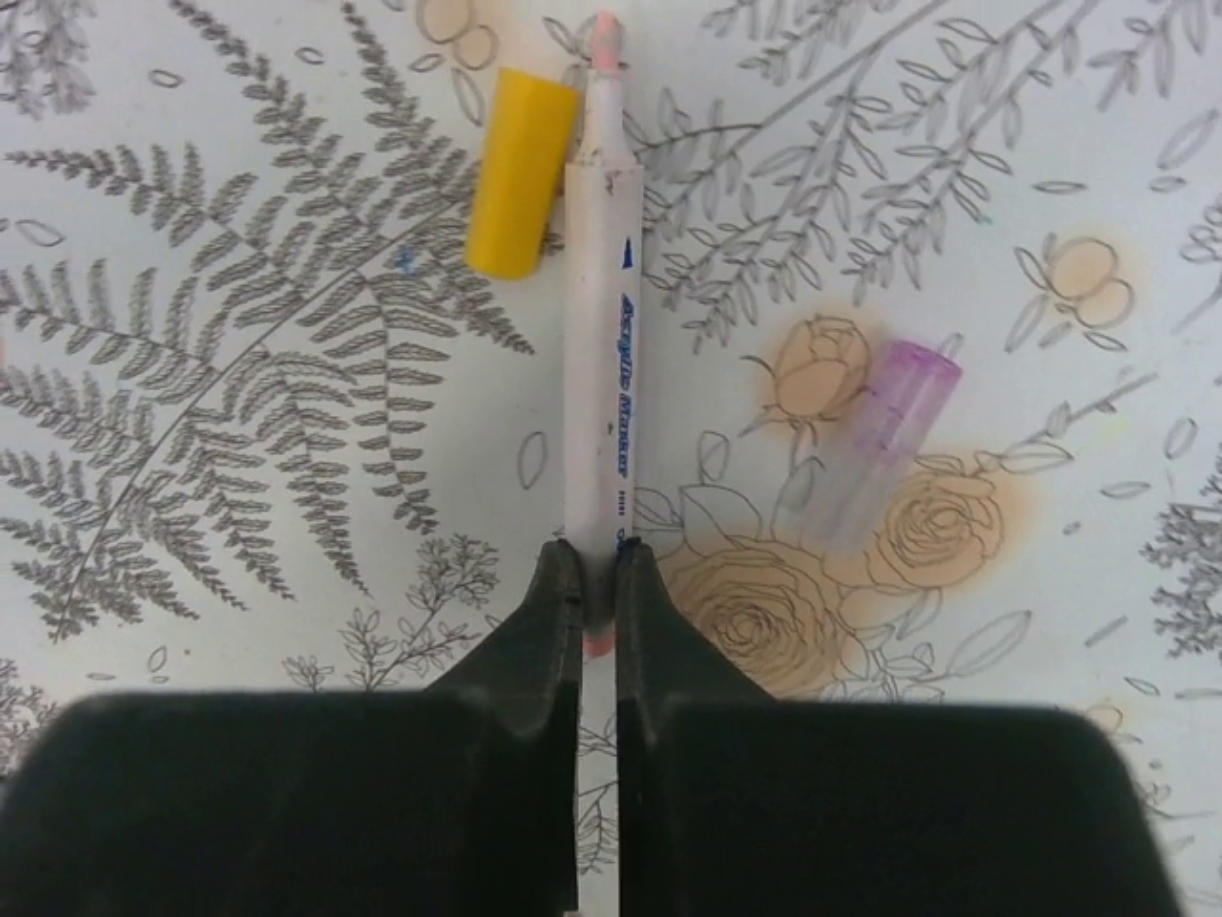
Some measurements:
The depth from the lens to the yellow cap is 4.6 in.
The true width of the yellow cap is 0.5 in.
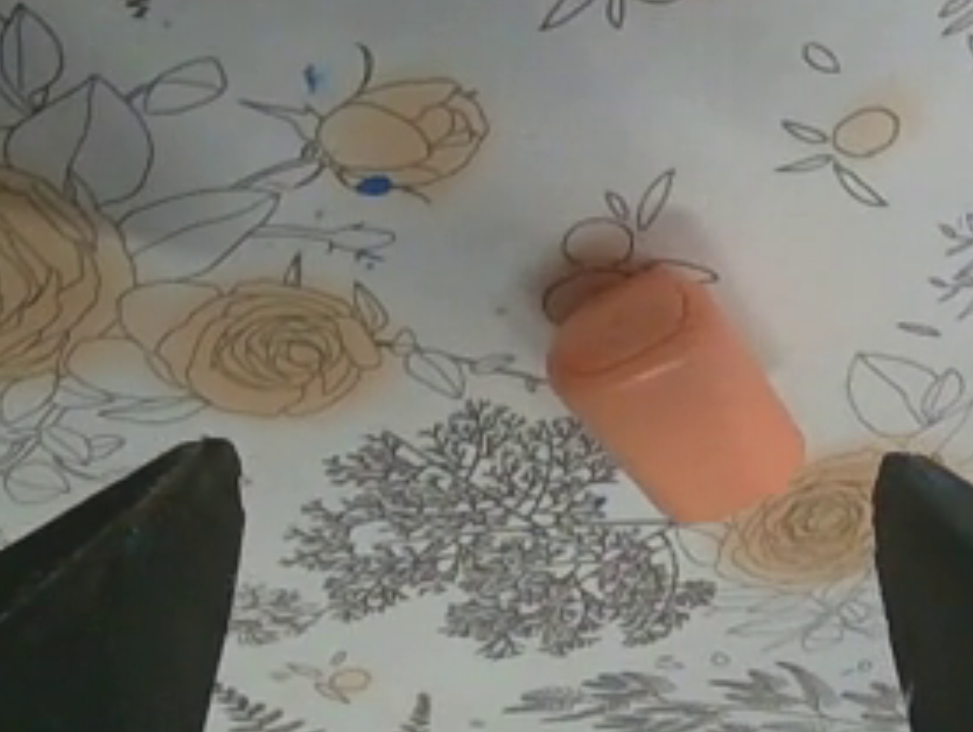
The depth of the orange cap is 7.0 in.
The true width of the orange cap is 0.9 in.
